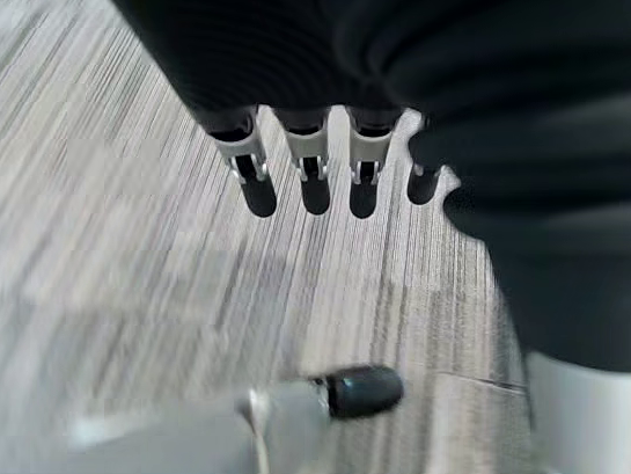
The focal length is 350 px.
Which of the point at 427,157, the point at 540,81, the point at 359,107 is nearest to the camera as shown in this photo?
the point at 540,81

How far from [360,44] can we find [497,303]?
0.511 metres

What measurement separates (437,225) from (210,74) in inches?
19.62

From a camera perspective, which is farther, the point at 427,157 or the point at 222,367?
the point at 222,367

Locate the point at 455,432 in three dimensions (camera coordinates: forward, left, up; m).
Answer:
(0.440, -0.181, -0.252)

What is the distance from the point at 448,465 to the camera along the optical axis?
43.0cm

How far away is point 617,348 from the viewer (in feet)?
0.189

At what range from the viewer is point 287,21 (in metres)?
0.068

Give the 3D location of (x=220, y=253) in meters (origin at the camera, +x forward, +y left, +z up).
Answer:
(0.516, 0.137, -0.024)

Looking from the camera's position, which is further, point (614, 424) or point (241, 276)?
point (241, 276)

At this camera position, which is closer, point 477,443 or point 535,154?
point 535,154

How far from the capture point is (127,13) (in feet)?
0.236

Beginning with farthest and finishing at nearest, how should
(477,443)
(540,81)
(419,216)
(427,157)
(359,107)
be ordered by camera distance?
(419,216) → (477,443) → (359,107) → (427,157) → (540,81)

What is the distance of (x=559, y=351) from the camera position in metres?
0.065

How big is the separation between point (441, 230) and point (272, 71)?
0.495m

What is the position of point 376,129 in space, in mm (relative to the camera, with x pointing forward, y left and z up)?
(129, -23, 40)

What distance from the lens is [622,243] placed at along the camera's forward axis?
2.04 inches

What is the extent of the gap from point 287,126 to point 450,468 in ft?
1.575

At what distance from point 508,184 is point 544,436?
54 mm

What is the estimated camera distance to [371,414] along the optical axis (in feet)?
1.441

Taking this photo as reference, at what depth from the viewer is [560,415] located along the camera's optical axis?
0.066 m

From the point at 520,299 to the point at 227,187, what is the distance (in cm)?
52.1

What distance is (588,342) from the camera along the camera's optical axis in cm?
6.0
